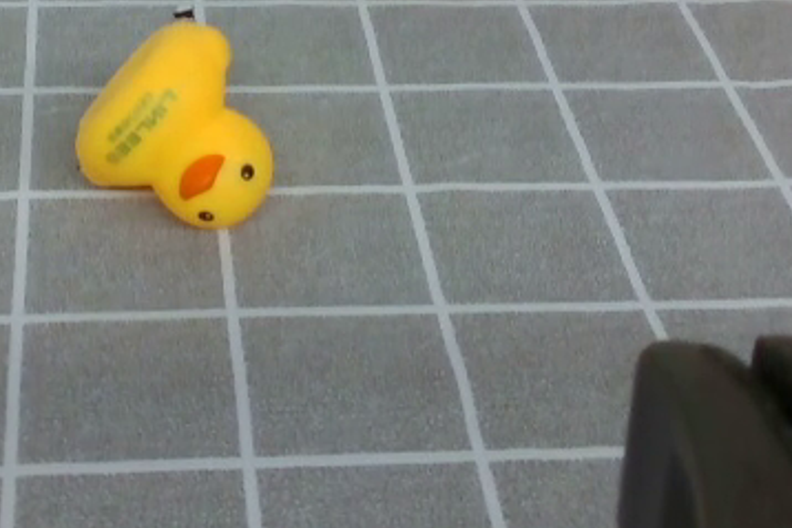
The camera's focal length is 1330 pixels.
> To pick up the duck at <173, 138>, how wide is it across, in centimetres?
4.6 centimetres
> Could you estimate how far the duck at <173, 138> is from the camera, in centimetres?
33.0 centimetres
